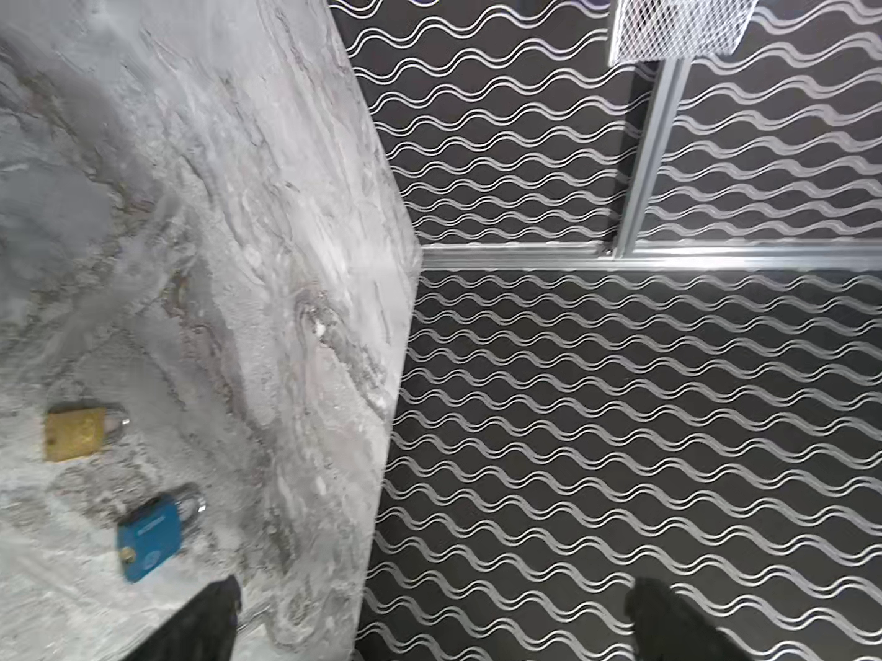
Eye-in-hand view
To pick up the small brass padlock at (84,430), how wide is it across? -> about 24 mm
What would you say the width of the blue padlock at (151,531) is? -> about 39 mm
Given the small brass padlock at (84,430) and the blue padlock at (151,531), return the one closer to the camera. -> the small brass padlock
